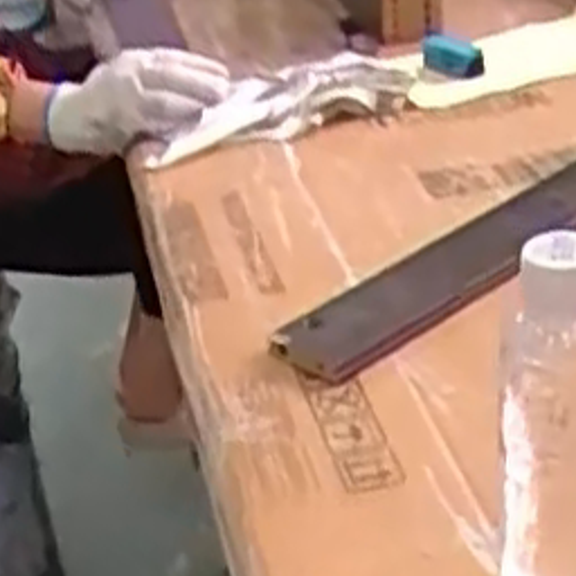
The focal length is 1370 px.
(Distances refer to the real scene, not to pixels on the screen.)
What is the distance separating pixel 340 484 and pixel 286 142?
35.1 centimetres

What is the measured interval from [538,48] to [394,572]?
0.650m

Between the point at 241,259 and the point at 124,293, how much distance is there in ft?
3.375

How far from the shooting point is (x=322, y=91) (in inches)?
40.25

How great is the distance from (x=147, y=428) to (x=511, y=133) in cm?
68.6

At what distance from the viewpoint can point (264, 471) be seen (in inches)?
27.27

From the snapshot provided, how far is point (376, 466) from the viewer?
70.5 centimetres

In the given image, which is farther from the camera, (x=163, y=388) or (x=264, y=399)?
(x=163, y=388)

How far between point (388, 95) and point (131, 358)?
652mm

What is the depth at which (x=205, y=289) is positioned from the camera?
2.869ft

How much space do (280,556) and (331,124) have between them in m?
0.451

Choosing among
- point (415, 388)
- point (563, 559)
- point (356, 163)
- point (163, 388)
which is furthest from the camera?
point (163, 388)

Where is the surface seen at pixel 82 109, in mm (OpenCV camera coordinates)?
(-155, -134, 1057)

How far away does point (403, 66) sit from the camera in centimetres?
102.3

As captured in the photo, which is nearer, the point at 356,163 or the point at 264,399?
the point at 264,399

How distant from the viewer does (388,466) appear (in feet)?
2.305

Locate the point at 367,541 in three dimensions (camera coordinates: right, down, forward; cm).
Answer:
(4.0, 12.6, 67.3)

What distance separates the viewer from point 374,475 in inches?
27.71

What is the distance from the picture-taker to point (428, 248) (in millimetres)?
904

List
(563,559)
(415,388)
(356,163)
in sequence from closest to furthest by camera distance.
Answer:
1. (563,559)
2. (415,388)
3. (356,163)

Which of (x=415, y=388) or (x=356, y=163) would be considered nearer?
(x=415, y=388)

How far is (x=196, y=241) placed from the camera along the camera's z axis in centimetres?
92.5

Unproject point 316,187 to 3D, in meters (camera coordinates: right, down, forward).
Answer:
(0.019, -0.068, 0.952)
